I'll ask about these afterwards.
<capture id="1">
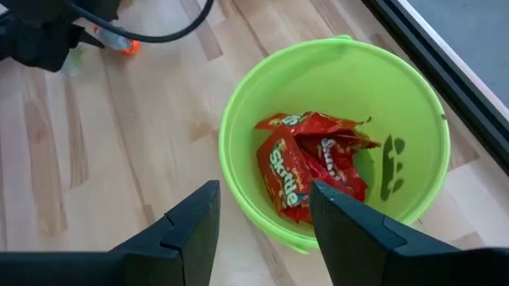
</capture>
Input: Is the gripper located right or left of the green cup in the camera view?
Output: Left.
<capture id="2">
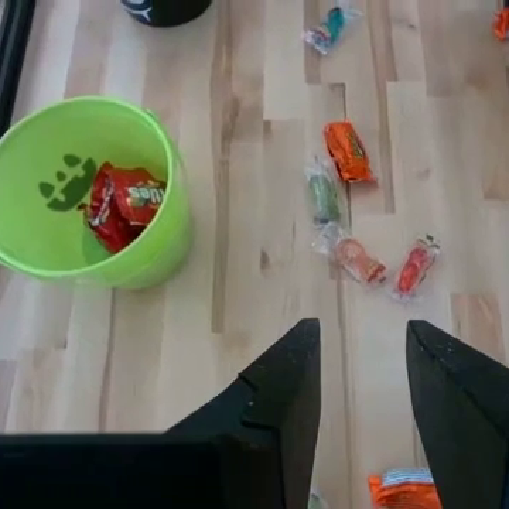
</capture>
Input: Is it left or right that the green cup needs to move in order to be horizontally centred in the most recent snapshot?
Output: Right.
